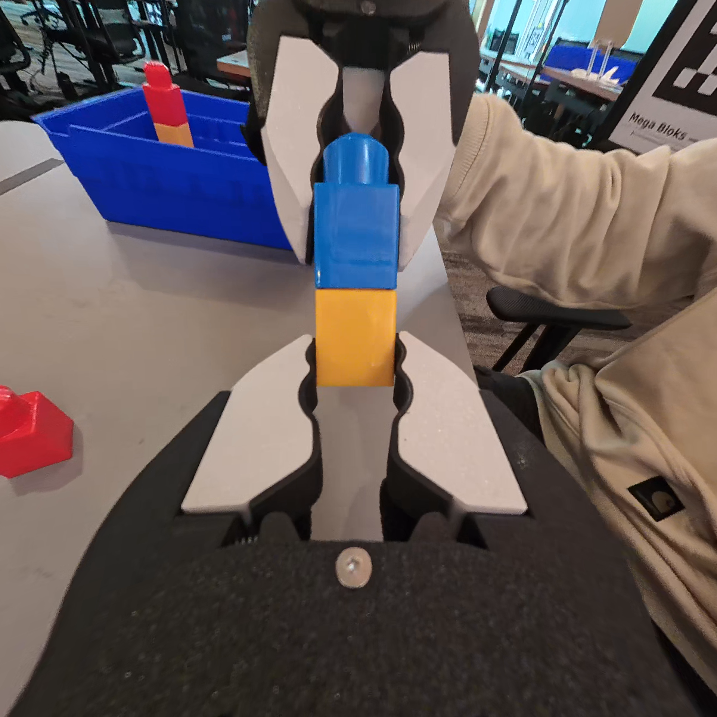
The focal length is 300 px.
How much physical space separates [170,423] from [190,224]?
268 mm

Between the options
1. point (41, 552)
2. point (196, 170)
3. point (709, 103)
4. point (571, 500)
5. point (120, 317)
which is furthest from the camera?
point (709, 103)

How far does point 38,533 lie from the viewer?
16.9 centimetres

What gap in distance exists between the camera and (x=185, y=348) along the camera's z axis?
26.6 cm

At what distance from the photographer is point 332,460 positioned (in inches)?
8.65

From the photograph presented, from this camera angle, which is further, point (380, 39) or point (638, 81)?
point (638, 81)

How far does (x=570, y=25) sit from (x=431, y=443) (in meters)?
5.967

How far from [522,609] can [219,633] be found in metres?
0.044

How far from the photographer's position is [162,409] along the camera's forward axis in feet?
0.745

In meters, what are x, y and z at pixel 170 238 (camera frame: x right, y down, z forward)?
(-0.231, -0.148, 0.370)

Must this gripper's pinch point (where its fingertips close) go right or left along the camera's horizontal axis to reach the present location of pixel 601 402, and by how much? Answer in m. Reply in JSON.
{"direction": "right", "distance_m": 0.325}

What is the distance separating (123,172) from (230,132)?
0.203 metres

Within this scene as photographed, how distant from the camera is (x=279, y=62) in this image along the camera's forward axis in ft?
0.409

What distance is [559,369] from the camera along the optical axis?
1.483ft

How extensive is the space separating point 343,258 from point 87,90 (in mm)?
4129

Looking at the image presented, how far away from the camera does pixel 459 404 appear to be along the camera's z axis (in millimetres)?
87

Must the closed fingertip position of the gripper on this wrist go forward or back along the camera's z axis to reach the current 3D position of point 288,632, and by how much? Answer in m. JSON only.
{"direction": "back", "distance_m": 0.101}

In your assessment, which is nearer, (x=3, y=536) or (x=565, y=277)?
(x=3, y=536)

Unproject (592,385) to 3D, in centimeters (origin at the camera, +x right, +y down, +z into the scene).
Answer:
(32.1, 3.7, 41.3)

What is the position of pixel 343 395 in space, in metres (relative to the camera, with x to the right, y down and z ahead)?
(-0.013, 0.031, 0.257)

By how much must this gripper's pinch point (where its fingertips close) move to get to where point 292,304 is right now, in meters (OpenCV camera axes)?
(-0.070, -0.049, 0.180)

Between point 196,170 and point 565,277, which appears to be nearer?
point 196,170

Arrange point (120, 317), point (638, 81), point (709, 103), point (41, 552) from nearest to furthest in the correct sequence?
point (41, 552)
point (120, 317)
point (709, 103)
point (638, 81)

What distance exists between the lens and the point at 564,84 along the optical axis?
2014mm

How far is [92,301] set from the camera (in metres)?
0.287

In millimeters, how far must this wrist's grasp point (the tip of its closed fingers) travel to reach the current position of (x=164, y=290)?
267

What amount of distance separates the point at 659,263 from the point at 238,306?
0.450 meters
